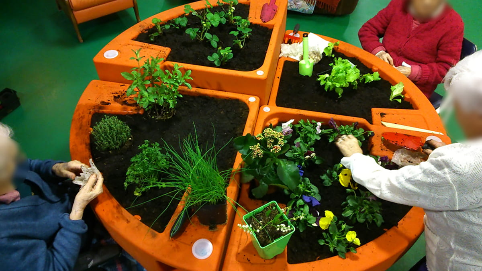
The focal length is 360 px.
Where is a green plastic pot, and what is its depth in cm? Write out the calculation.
Pixel: (276, 243)
Edges: (262, 206), (274, 255)
Size in the image = √((274 - 262)² + (255 - 206)²) = 50 px
Physical size ≈ 15.2 cm
Distance from the camera = focal length · physical size / size in the image = 360 · 15.2 / 50 = 109.4 cm
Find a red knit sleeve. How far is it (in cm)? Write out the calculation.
Pixel: (445, 54)
Edges: (428, 83), (462, 21)
Size in the image = √((462 - 428)² + (83 - 21)²) = 71 px
Physical size ≈ 31.8 cm
Distance from the camera = focal length · physical size / size in the image = 360 · 31.8 / 71 = 161.2 cm
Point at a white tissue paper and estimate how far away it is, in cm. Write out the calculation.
Pixel: (312, 48)
Edges: (279, 53), (327, 45)
Size in the image = √((327 - 279)² + (53 - 45)²) = 49 px
Physical size ≈ 24.6 cm
Distance from the camera = focal length · physical size / size in the image = 360 · 24.6 / 49 = 180.7 cm
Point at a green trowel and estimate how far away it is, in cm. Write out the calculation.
Pixel: (305, 60)
Edges: (305, 33), (306, 76)
Size in the image = √((306 - 305)² + (76 - 33)²) = 43 px
Physical size ≈ 20.4 cm
Distance from the camera = focal length · physical size / size in the image = 360 · 20.4 / 43 = 170.8 cm
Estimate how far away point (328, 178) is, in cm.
131.2
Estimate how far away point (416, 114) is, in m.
1.525
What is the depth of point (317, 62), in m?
1.791
